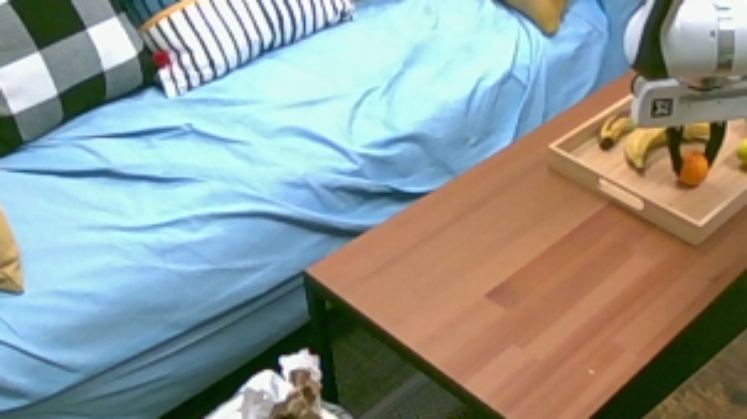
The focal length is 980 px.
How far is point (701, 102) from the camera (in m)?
1.425
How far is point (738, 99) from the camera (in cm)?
143.2
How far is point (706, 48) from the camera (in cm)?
124.1
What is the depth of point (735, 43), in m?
1.244
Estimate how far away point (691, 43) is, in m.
1.238
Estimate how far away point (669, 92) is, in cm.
140.6
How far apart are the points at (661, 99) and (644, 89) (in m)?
0.033
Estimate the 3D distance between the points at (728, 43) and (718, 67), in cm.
3.4
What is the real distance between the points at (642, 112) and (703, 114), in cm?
9.5
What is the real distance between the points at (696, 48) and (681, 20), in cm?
5.9
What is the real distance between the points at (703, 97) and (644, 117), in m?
0.091
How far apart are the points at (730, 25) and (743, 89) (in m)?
0.204
